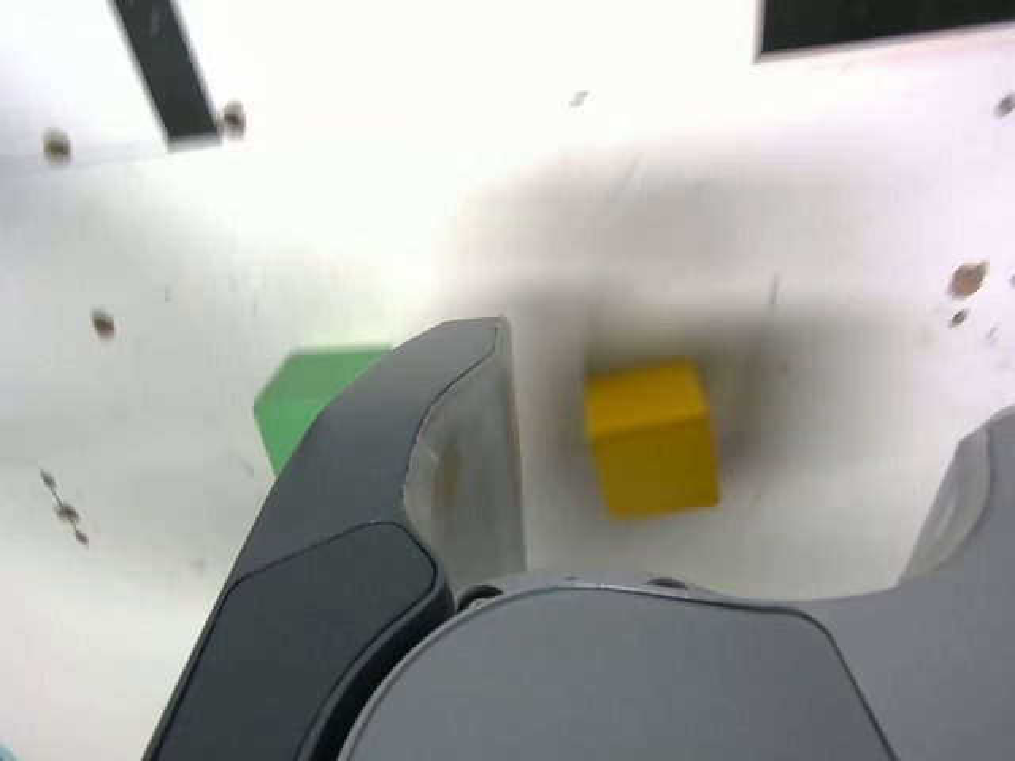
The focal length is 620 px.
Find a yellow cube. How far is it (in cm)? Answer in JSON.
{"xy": [646, 416], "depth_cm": 21.4}
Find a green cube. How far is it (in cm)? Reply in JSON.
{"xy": [308, 379], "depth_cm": 22.2}
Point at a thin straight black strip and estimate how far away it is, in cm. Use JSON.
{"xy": [153, 27], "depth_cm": 18.7}
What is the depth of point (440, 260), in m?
0.219
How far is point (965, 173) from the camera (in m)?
0.192
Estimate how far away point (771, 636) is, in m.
0.055
